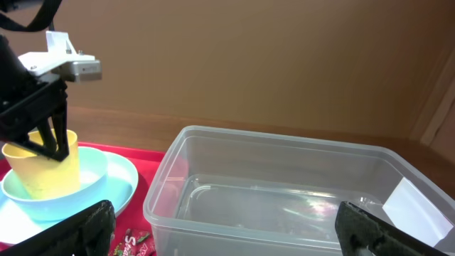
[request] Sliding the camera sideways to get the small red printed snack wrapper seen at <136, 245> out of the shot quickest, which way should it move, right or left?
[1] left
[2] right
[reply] 2
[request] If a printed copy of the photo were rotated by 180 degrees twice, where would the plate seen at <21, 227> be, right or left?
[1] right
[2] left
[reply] 2
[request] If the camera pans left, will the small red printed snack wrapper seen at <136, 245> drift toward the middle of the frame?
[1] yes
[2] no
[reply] 1
